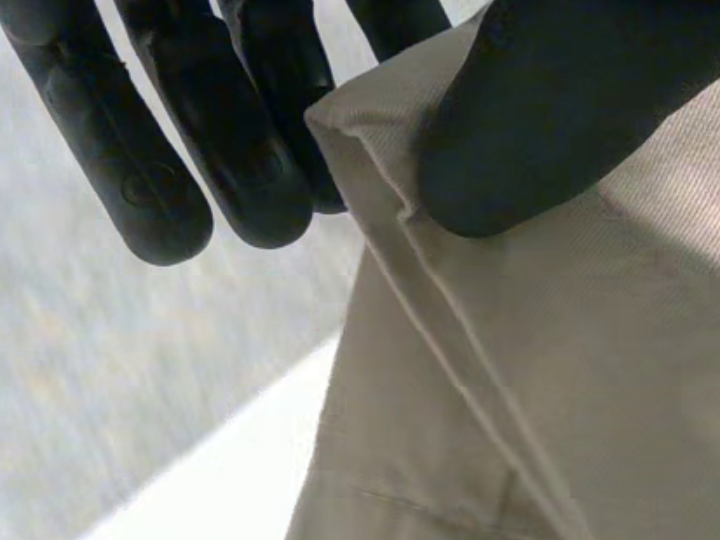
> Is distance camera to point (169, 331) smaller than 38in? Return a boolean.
true
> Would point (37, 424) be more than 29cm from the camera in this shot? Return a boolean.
true
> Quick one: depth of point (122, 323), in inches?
26.9in
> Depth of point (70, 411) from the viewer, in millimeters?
672mm
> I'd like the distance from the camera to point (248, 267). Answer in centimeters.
72.6cm
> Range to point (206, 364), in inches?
28.3in
